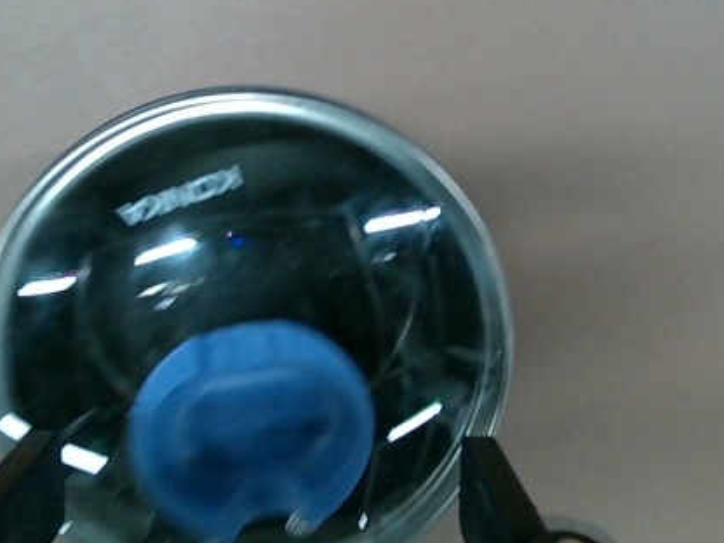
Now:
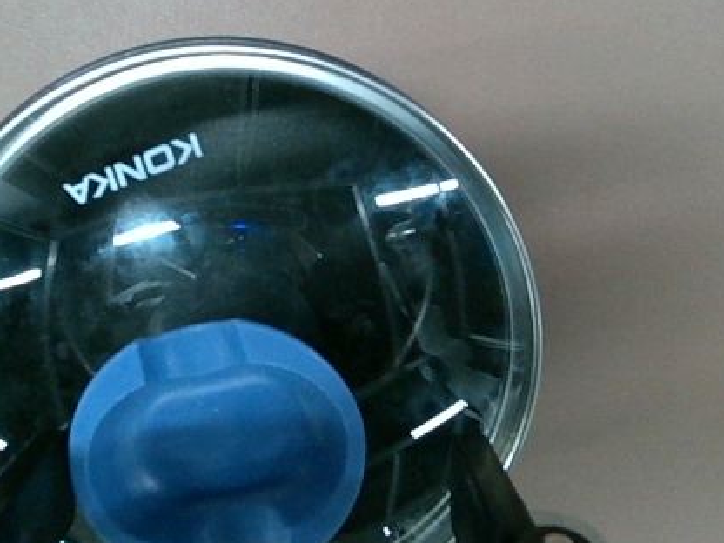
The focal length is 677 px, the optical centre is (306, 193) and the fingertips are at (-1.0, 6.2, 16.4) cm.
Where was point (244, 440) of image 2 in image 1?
[275, 421]
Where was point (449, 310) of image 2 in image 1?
[429, 325]
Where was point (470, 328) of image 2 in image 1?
[448, 340]
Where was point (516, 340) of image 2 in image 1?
[490, 350]
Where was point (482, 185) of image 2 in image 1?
[467, 218]
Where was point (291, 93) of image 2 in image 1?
[313, 137]
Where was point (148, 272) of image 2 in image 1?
[188, 280]
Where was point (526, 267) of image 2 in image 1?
[502, 287]
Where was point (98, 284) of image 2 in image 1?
[142, 292]
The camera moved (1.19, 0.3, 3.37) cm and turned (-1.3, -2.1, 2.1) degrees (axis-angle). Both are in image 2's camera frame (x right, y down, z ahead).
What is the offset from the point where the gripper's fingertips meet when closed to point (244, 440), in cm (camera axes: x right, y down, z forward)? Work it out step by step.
Match in image 1: (275, 421)
Lens distortion: small
Corrected for the turn = (275, 421) rotated by (1.3, 2.1, -2.1) degrees = (308, 404)
Disparity in x = 308 - 244 = 64 px
Pixels from centre = 308 - 306 = 2 px
Depth = (focal length · move right - pixels from centre · move ahead) / disparity = (677 · 1.19 - 2 · 3.37) / 64 = (805.63 - 6.74) / 64 = 798.89 / 64 = 12.5 cm
Right of the camera = (x - centre x) · depth / focal length = (244 - 306) · 12.5 / 677 = -1.1 cm
Down from the camera = (y - centre y) · depth / focal length = (440 - 193) · 12.5 / 677 = 4.6 cm
Offset = (right, down, depth) - fingertips = (-1.1, 4.6, 12.5) - (-1.0, 6.2, 16.4) = (-0.1, -1.6, -3.9) cm
Between the fingers? no
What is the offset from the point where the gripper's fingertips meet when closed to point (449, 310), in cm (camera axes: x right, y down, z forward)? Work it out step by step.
Match in image 1: (429, 325)
Lens distortion: small, but the parallax is too slight for a reliable depth
Estimated depth ≈ 18.4 cm
Right of the camera = (x - centre x) · depth / focal length = (449 - 306) · 18.4 / 677 = 3.9 cm
Down from the camera = (y - centre y) · depth / focal length = (310 - 193) · 18.4 / 677 = 3.2 cm
Offset = (right, down, depth) - fingertips = (3.9, 3.2, 18.4) - (-1.0, 6.2, 16.4) = (4.9, -3.0, 2.0) cm
Between the fingers? no
